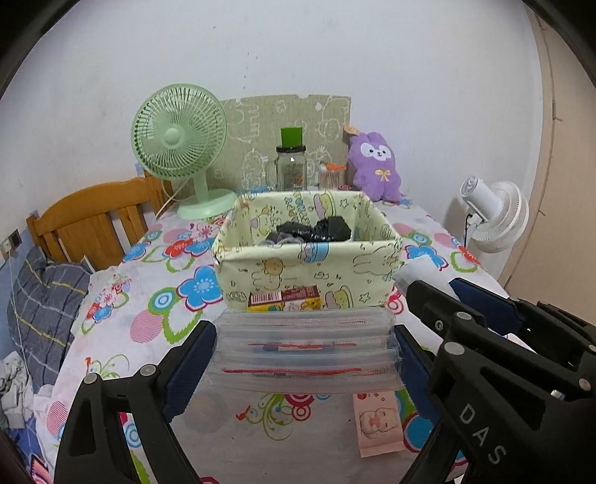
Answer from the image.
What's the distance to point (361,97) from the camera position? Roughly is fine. 0.53 m
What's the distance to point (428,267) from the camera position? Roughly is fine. 0.12 m
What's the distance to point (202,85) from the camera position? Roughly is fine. 0.46 m
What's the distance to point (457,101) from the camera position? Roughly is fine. 0.51 m
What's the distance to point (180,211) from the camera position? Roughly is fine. 0.52 m
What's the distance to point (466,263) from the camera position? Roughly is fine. 0.34 m
